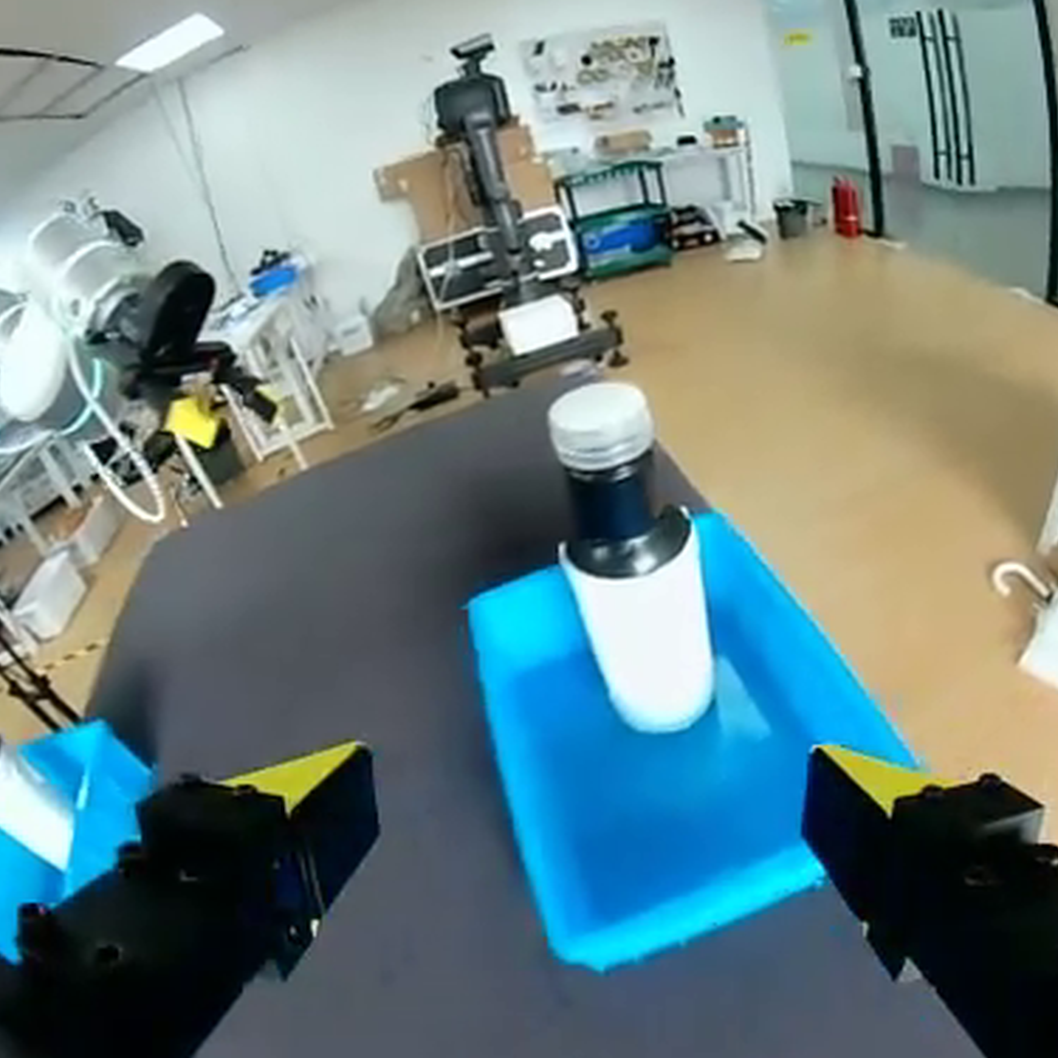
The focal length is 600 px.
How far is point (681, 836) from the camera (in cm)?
29.2
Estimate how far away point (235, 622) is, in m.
0.50
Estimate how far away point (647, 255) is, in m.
3.61
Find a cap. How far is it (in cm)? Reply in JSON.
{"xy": [602, 424], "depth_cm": 22.3}
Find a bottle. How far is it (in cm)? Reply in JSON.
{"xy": [633, 551], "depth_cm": 25.5}
